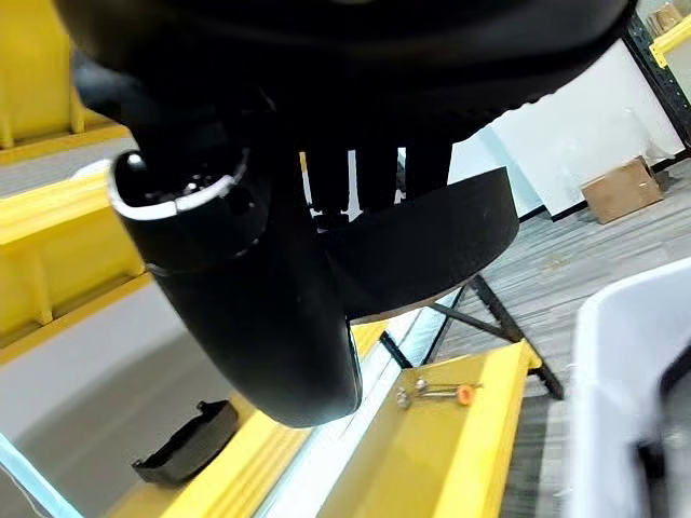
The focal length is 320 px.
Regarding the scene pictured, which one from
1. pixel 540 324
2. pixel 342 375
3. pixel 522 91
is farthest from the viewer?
pixel 540 324

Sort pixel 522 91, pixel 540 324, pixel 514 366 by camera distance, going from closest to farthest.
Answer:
pixel 522 91 → pixel 514 366 → pixel 540 324

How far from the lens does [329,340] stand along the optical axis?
0.072m

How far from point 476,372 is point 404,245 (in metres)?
0.932

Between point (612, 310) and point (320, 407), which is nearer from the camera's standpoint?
point (320, 407)

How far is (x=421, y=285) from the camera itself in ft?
0.275

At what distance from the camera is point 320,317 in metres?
0.069

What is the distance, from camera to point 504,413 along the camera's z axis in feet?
2.381

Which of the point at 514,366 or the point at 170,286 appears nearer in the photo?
the point at 170,286

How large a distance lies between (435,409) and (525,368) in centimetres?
25.4

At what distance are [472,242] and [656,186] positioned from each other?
5.546 ft

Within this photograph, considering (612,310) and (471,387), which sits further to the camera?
(471,387)

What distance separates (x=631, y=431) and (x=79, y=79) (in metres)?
0.418

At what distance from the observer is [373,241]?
0.261 ft

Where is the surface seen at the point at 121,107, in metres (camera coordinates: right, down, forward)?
(-0.034, -0.025, 0.050)

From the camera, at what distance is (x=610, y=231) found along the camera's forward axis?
1.350 meters

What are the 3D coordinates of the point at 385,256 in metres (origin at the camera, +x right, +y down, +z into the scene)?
(0.010, -0.003, 0.081)

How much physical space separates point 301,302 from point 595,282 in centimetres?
143.3

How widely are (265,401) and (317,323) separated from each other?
0.025 m

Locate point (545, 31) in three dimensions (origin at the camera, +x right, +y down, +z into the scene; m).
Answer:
(0.026, -0.031, 0.043)

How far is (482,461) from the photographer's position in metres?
0.664

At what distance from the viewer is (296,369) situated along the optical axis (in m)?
0.071

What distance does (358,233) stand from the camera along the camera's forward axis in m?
0.079
